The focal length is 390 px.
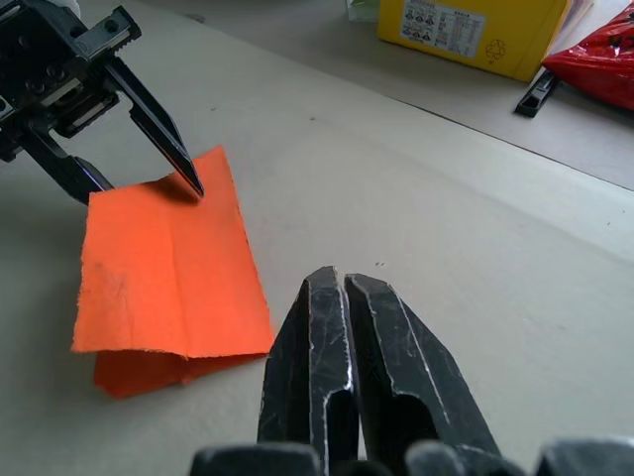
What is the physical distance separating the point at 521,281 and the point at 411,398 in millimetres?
142

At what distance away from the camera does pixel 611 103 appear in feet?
0.85

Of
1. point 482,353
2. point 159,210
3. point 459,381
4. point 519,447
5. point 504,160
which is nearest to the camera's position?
point 459,381

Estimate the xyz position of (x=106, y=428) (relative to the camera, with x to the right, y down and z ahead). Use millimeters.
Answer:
(-77, 71, 141)

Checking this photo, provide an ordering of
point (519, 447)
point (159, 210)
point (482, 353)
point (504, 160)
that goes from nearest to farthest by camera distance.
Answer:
point (519, 447)
point (482, 353)
point (159, 210)
point (504, 160)

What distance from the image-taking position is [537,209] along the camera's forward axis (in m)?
0.21

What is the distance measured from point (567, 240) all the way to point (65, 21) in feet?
0.83

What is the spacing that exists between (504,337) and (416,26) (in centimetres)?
26.3

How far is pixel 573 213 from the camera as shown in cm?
20.5

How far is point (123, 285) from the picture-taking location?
0.14 meters

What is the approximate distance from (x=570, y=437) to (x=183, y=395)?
14.0 cm

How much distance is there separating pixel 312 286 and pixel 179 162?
141 mm

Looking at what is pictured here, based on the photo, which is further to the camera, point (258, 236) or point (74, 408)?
point (258, 236)

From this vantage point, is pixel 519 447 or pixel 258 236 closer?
pixel 519 447

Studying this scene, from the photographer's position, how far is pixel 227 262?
187 mm

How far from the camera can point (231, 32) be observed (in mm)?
369

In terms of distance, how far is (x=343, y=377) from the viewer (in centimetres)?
6.1

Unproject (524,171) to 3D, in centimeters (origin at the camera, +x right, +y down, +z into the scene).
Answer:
(12.3, -3.8, 22.9)

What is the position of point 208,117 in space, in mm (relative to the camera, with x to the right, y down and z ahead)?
(-77, -83, 276)

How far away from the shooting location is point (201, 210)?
0.20m

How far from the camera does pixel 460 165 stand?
9.20 inches

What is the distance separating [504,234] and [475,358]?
0.238 ft
